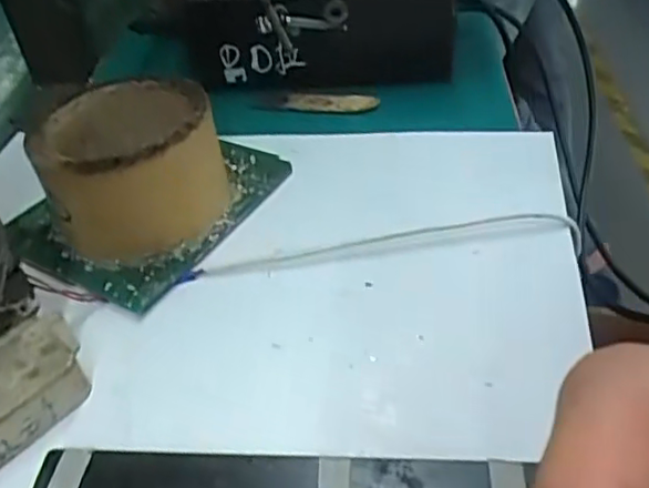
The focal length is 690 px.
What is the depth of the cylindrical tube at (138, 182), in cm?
37.8
